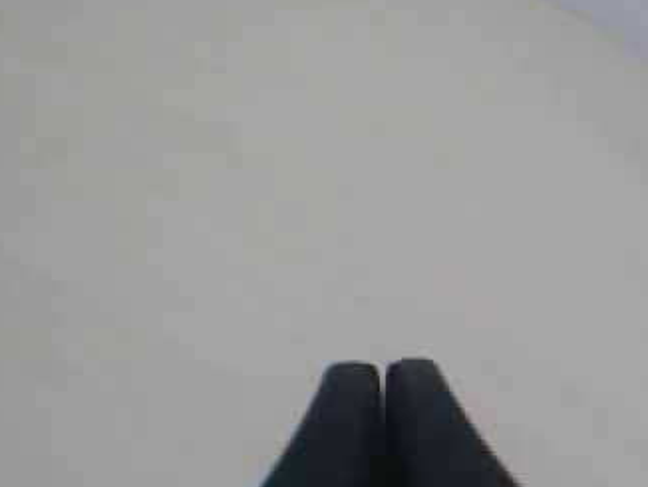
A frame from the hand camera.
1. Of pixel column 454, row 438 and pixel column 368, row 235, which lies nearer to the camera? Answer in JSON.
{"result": "pixel column 454, row 438"}
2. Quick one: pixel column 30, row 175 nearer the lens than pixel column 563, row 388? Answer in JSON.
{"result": true}
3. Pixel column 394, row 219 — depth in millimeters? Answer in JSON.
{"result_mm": 414}
